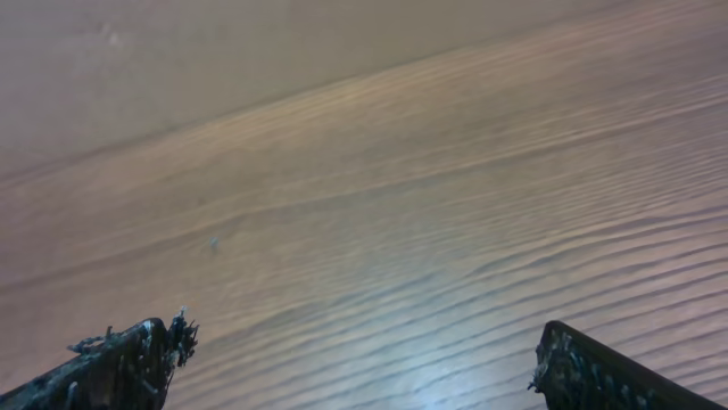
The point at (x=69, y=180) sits 17.2 inches from the camera.
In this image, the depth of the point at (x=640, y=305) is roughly 9.2 inches.
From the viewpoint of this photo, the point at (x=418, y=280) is 10.9 inches away.
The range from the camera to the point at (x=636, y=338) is 8.9 inches.
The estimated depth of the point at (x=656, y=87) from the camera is 13.0 inches.
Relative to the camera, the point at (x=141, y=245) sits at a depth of 13.9 inches.
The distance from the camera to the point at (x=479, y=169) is 12.7 inches.
